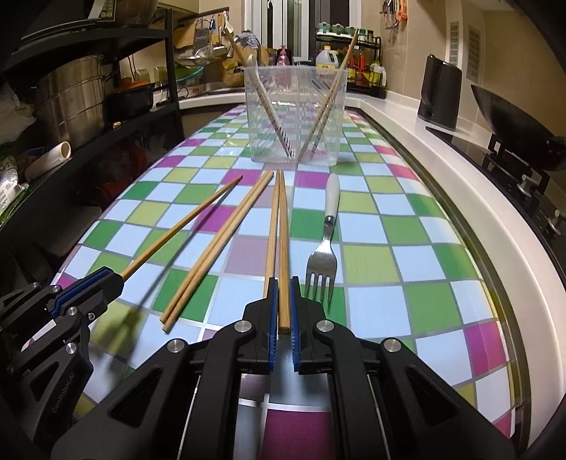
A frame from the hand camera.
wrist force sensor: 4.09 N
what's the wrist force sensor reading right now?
the wrist force sensor reads 4.09 N.
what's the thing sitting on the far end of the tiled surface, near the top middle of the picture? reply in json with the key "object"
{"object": "clear plastic container"}
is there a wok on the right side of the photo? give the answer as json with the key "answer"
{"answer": "yes"}
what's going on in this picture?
a black robot gripper is reaching over a colourful checkered counter in a kitchen, with some wooden sticks and cutlery laid out on it.
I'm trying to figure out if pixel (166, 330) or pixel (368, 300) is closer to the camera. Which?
Pixel (166, 330).
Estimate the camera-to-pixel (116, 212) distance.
235 mm.
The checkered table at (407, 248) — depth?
192 mm.
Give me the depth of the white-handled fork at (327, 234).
207 mm.
